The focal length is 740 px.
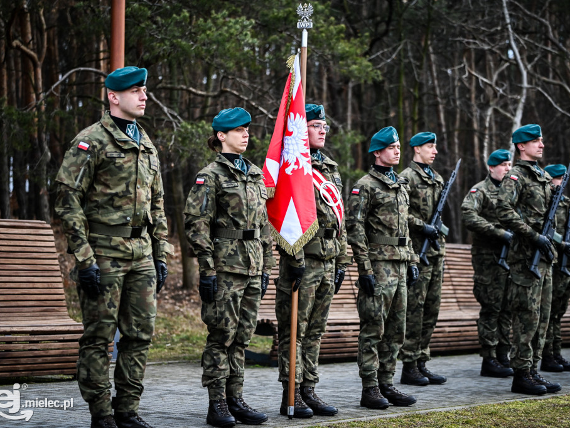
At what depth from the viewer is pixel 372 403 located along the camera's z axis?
6.36m

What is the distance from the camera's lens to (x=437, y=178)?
27.3 feet

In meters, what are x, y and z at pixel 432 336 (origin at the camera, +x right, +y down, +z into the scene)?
(1.99, 1.65, 10.05)

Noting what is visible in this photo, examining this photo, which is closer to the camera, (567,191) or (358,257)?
(358,257)

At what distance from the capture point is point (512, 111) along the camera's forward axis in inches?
935

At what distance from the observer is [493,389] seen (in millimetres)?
7661

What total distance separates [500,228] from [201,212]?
4.77m

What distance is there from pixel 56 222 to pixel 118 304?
19.4 m

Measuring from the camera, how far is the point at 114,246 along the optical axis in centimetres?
487

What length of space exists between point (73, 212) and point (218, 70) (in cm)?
896

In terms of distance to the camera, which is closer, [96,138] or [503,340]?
[96,138]

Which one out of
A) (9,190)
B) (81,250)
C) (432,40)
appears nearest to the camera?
(81,250)

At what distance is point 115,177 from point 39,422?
1.92 meters

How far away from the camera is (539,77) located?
60.7 feet

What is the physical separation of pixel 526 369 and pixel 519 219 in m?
1.47

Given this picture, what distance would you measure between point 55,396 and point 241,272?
7.34ft

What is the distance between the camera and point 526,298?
734 centimetres

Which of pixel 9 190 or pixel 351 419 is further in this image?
pixel 9 190

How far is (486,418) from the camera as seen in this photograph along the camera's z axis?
19.1 ft

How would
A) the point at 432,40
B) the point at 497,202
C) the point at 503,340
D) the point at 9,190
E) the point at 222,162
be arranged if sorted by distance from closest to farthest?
the point at 222,162 < the point at 497,202 < the point at 503,340 < the point at 9,190 < the point at 432,40

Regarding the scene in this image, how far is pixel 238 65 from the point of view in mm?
13206

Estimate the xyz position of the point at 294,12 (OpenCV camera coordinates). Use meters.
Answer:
(0.16, -3.63, 13.39)

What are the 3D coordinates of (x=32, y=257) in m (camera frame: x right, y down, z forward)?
(-2.72, 0.47, 8.00)
